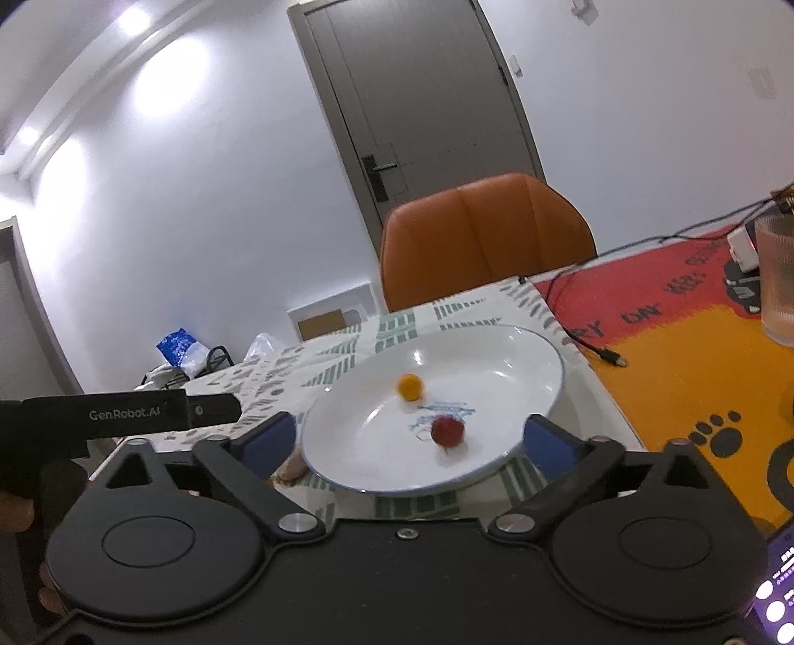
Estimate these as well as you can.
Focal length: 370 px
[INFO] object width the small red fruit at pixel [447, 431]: 2.4 cm.
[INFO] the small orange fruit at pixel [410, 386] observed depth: 31.9 cm.
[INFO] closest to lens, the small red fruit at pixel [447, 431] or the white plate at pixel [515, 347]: The small red fruit.
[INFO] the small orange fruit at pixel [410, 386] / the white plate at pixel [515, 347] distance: 9.7 cm.
